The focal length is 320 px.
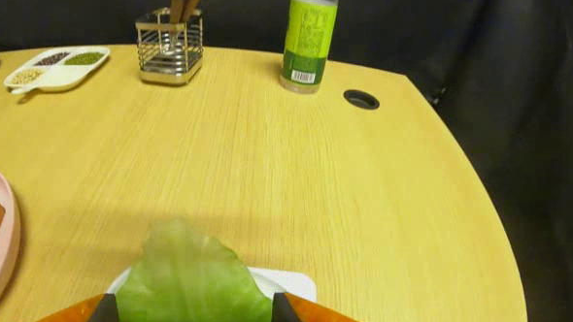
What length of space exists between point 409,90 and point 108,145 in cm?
49.5

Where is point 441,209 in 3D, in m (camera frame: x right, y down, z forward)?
(0.169, 0.054, 0.310)

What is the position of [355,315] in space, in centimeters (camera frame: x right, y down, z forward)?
(5.8, 12.5, 20.3)

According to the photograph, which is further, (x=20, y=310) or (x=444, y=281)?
(x=444, y=281)

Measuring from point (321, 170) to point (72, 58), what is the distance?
465 mm

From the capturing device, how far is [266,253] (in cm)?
23.2

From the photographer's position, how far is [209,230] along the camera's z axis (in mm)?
239

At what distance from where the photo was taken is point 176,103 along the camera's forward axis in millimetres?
381

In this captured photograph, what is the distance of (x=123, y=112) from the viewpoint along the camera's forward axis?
1.146 ft

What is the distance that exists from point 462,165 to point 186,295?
14.89 inches

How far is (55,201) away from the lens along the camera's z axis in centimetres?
22.4

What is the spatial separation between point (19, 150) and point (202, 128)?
0.707 ft

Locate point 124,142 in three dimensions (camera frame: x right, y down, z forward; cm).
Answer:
(-16.9, -2.5, 30.4)

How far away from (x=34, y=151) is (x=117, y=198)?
0.136 meters

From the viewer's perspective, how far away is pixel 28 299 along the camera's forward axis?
0.487 feet

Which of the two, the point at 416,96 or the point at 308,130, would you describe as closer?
the point at 308,130

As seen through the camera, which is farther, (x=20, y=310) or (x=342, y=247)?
(x=342, y=247)

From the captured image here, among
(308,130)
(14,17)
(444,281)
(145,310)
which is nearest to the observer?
(145,310)

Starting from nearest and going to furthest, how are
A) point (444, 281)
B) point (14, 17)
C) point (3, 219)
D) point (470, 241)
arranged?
1. point (3, 219)
2. point (444, 281)
3. point (470, 241)
4. point (14, 17)

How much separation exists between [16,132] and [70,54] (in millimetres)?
242

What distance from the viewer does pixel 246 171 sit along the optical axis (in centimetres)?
30.1

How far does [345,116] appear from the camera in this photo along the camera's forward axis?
0.415 meters

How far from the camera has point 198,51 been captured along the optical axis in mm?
444
